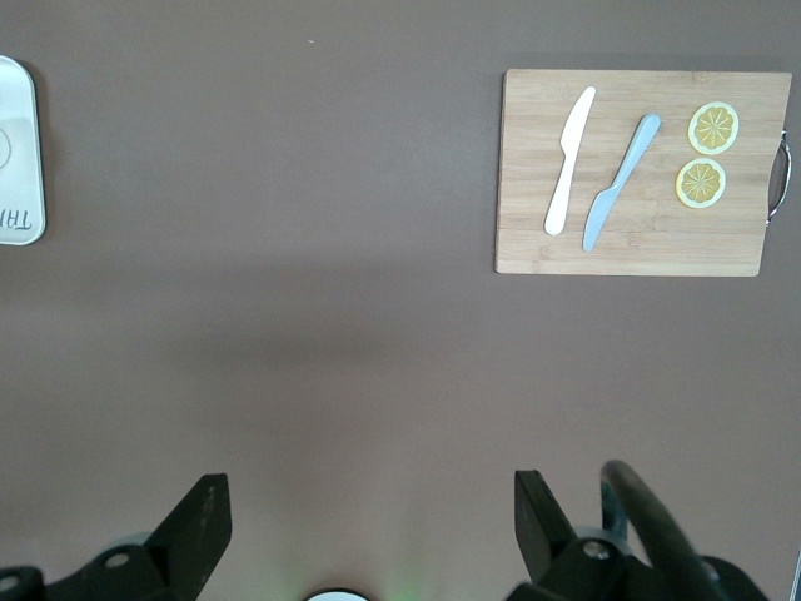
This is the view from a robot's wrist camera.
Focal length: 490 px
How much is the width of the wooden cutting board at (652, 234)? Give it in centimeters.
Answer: 32.5
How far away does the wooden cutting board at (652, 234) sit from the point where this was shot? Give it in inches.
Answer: 23.3
